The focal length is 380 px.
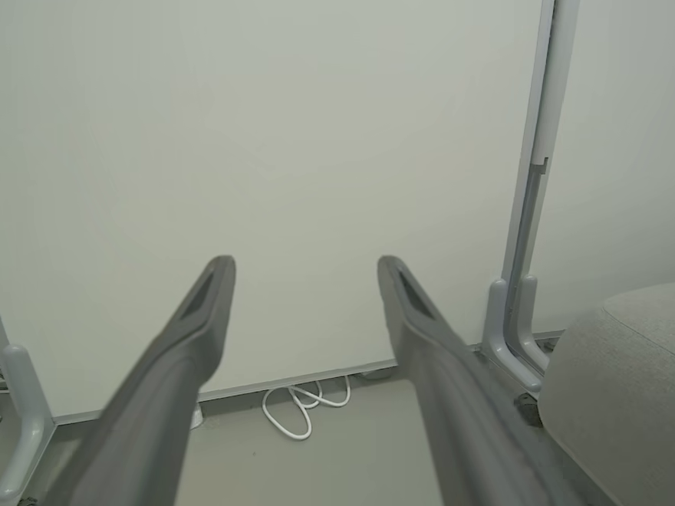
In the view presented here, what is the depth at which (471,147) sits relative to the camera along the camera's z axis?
71.4 centimetres

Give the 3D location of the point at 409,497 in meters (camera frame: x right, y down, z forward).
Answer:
(0.121, 0.411, 0.638)

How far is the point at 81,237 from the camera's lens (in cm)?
58.2

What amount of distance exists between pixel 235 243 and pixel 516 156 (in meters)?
0.569

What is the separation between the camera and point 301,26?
0.561m

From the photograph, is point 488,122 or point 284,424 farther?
point 284,424

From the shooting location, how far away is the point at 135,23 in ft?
1.641

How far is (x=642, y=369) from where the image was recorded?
1.547ft

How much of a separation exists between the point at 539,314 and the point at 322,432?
0.583 meters

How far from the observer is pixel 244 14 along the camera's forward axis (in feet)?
1.753

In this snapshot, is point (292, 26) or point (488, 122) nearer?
point (292, 26)

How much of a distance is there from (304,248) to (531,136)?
0.497 meters

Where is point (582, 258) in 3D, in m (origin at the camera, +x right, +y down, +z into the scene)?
(0.572, 0.013, 0.895)

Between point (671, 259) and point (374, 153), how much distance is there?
0.871 m

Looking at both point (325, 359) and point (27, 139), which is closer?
point (27, 139)

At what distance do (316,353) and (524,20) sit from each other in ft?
2.420

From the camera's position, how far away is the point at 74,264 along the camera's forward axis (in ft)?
1.948

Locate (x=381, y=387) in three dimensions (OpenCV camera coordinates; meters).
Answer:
(0.102, 0.310, 0.881)

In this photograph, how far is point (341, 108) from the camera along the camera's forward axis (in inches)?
24.53

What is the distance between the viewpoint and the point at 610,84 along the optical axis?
2.430 ft

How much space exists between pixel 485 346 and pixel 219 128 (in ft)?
2.468
